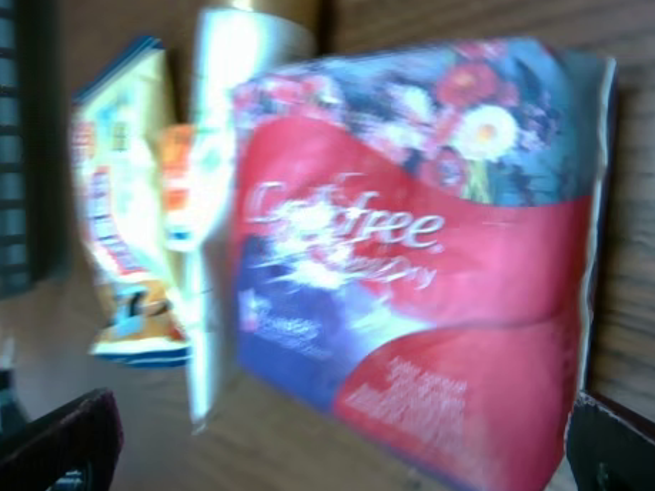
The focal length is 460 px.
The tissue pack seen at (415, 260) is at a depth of 12.2 cm.
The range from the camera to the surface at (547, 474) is 11.7 cm.
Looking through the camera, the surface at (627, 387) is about 14.0 cm away.
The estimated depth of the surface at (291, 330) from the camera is 16.1 cm.
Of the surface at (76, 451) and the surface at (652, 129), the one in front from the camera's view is the surface at (76, 451).
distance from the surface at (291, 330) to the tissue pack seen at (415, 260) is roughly 5.8 cm
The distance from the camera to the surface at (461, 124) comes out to 11.2 cm.
